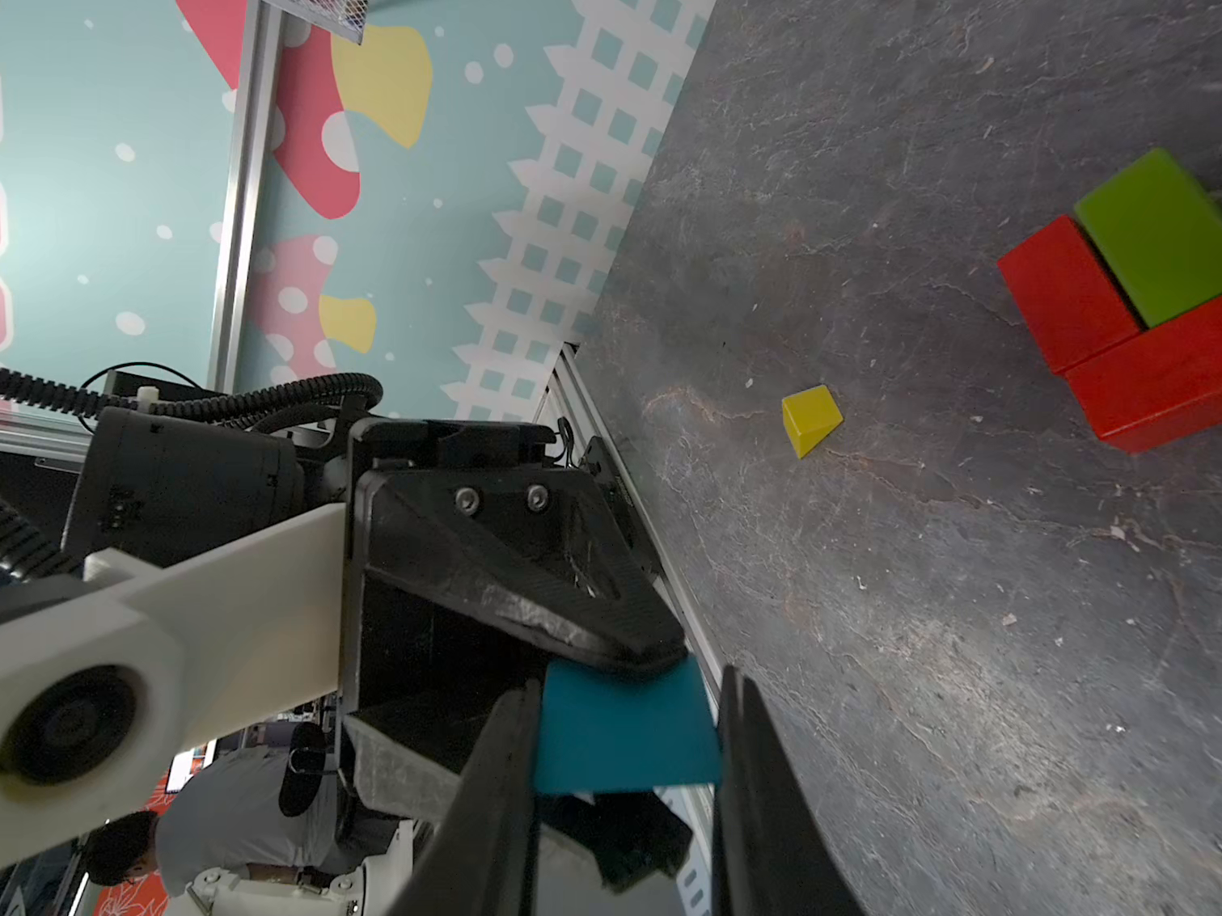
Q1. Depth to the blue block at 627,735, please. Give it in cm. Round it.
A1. About 9cm.

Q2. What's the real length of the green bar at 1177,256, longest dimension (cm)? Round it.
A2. Looks like 6cm.

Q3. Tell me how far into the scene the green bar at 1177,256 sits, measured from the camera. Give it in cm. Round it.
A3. The camera is 19cm from the green bar at 1177,256.

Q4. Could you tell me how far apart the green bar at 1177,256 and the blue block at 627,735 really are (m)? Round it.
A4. About 0.25m, straight-line.

